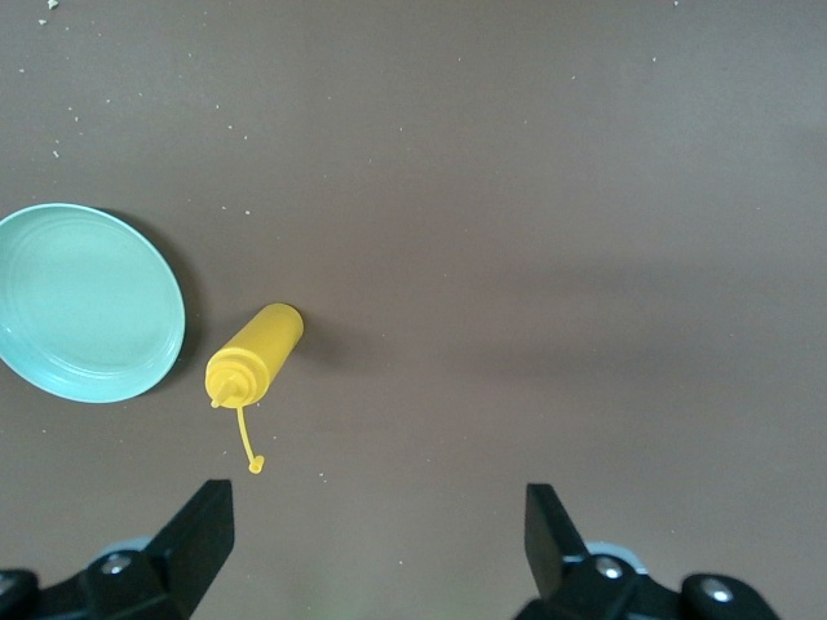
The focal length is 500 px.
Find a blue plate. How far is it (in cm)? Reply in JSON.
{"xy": [91, 296], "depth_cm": 49.2}
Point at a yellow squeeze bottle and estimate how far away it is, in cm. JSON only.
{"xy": [248, 362], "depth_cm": 37.1}
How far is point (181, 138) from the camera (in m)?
0.454
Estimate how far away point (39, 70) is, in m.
0.436
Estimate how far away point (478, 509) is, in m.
0.574
